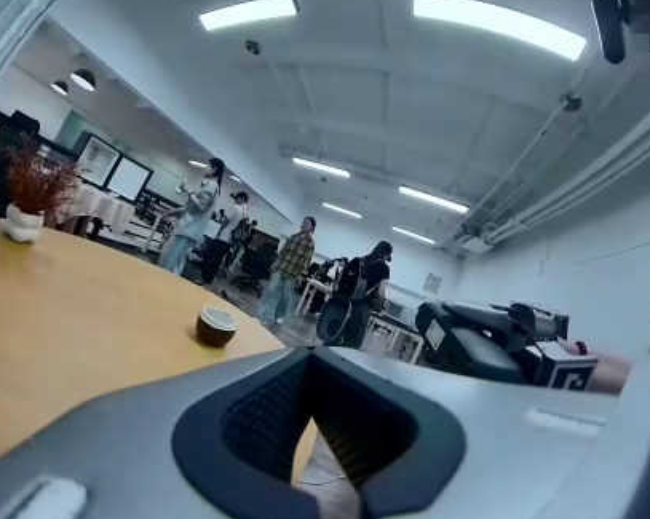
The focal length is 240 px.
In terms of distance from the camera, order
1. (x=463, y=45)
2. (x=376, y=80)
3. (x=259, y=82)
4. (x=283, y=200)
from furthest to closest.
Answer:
(x=283, y=200) → (x=259, y=82) → (x=376, y=80) → (x=463, y=45)

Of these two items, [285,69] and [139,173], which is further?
[285,69]

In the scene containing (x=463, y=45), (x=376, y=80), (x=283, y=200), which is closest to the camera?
(x=463, y=45)

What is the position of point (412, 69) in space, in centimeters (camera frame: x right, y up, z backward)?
(115.8, 239.9, -244.0)

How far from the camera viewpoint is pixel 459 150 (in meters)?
3.538

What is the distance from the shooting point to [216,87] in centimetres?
326.2

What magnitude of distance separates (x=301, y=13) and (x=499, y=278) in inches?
227.20

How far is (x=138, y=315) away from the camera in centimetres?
46.8

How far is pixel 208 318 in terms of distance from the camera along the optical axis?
20.55 inches

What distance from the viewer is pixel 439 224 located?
611.2 cm

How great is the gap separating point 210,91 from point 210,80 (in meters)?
0.189

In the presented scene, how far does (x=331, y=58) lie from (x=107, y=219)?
3.374 m

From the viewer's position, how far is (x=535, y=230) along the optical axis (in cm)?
367.0

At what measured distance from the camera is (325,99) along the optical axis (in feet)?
11.583

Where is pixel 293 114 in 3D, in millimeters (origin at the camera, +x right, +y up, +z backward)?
(-612, 2826, -4154)

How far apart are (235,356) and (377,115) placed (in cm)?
408.8

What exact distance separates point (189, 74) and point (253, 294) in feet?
13.193

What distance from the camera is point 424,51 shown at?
2145mm

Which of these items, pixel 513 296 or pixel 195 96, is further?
pixel 513 296

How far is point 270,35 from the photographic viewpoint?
248.7cm

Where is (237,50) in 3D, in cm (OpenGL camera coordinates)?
(-137.4, 327.2, -282.7)

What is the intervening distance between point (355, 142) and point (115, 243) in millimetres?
4590

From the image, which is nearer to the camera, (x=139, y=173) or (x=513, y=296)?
(x=139, y=173)
